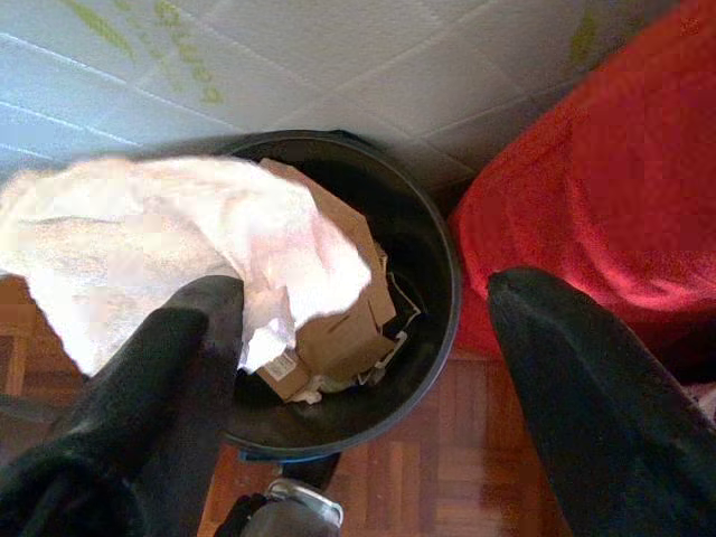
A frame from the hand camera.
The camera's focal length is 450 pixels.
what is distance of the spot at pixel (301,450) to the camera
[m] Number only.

0.388

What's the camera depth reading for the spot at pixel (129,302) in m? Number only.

0.121

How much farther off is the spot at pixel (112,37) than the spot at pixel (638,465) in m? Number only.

0.219

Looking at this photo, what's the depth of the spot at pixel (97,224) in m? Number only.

0.126

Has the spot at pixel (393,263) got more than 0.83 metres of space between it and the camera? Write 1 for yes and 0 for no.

0

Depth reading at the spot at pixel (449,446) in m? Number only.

0.650

